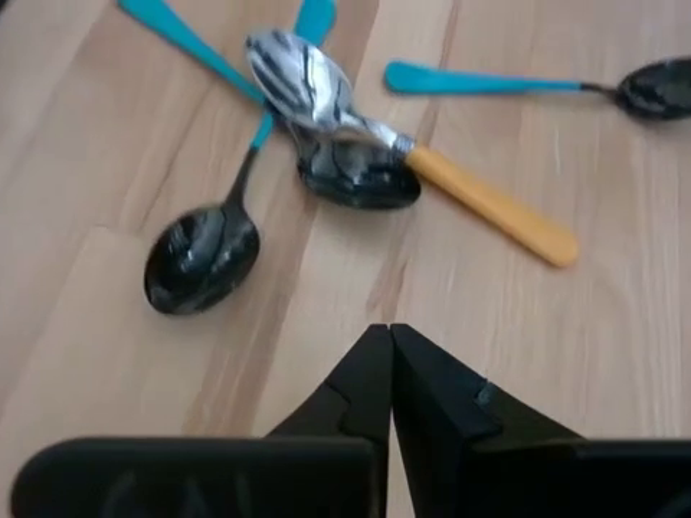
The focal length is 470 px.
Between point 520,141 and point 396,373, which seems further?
point 520,141

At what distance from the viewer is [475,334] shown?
211 millimetres

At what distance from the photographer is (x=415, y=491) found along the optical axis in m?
0.084

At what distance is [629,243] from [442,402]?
0.217 metres

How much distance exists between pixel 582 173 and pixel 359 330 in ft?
0.493

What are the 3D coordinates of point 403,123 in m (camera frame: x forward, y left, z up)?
(0.245, -0.031, 0.071)

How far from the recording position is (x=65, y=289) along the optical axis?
0.193 meters

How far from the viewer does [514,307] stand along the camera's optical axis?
0.218 m

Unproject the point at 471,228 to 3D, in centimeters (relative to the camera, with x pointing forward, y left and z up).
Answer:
(22.9, -6.2, 1.5)

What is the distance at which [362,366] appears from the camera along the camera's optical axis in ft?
0.265

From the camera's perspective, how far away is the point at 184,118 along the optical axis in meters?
0.229

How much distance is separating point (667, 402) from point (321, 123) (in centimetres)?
20.6

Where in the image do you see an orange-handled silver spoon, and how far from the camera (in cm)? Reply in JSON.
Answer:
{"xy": [455, 173], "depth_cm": 23.0}

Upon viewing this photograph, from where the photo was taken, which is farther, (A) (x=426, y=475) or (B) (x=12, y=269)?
(B) (x=12, y=269)

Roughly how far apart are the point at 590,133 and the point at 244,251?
0.202 meters

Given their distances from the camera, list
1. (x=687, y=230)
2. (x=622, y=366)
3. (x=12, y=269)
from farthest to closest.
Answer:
1. (x=687, y=230)
2. (x=622, y=366)
3. (x=12, y=269)

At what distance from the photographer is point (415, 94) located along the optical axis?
25.3 cm

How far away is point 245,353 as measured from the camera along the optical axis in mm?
195
